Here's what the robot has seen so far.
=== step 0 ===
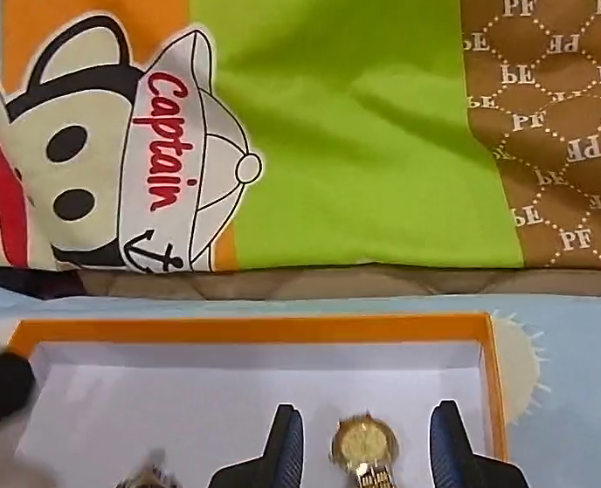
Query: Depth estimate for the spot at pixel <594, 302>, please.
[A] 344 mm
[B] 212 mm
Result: B
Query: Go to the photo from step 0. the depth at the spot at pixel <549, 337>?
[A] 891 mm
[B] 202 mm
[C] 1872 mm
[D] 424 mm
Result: B
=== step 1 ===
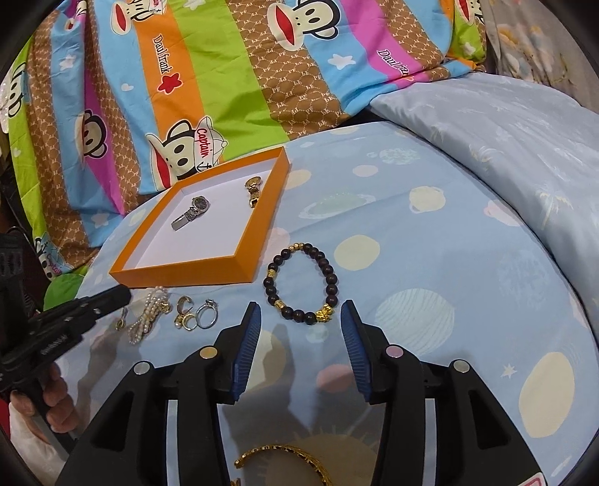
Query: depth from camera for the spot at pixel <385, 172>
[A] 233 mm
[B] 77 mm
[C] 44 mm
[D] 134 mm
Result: A
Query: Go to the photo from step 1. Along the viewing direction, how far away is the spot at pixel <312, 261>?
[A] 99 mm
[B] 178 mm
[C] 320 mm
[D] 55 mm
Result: B
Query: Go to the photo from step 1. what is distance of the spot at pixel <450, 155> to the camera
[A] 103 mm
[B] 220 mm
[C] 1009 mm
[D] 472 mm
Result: B
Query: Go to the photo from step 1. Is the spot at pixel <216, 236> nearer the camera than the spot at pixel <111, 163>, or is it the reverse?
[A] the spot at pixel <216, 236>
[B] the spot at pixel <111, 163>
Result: A
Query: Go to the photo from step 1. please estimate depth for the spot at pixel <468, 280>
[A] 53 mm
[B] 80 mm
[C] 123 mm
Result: C
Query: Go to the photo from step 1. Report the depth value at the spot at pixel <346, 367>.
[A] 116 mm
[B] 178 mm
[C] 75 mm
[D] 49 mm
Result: A
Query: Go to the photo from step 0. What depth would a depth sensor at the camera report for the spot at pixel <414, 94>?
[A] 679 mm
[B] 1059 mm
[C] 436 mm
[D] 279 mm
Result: D
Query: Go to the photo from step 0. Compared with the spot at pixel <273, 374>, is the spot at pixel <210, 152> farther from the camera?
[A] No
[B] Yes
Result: B
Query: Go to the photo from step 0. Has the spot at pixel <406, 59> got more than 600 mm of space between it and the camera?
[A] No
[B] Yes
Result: A
